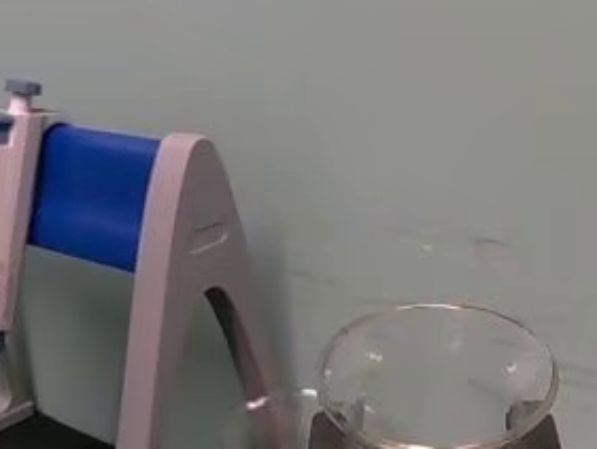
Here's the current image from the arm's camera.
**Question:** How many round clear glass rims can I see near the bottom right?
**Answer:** One

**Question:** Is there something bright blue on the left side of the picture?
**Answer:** Yes

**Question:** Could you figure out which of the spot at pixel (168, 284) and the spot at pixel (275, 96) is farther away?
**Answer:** the spot at pixel (275, 96)

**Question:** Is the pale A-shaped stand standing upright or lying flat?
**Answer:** Upright

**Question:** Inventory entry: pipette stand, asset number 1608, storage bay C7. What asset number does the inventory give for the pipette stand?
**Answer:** 1608

